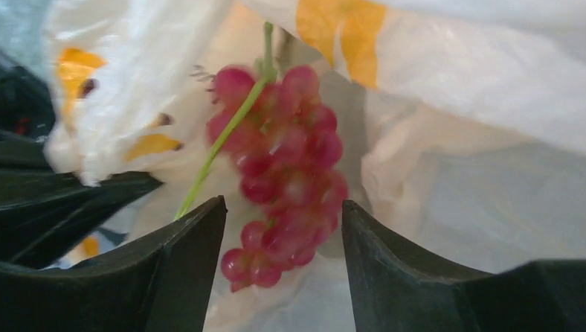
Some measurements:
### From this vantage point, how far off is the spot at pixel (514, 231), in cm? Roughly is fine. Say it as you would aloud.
Twenty centimetres

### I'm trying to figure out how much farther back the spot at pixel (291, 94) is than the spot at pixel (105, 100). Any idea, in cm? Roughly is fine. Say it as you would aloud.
Four centimetres

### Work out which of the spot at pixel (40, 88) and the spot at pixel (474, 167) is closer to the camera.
The spot at pixel (474, 167)

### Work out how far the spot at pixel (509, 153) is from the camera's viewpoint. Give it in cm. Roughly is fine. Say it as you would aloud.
Nineteen centimetres

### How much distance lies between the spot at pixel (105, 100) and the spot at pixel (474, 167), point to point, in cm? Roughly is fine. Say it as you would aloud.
Twenty centimetres

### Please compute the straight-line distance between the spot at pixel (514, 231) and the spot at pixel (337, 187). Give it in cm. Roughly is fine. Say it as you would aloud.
Twelve centimetres

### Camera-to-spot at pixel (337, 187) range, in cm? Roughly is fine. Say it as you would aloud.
Eighteen centimetres

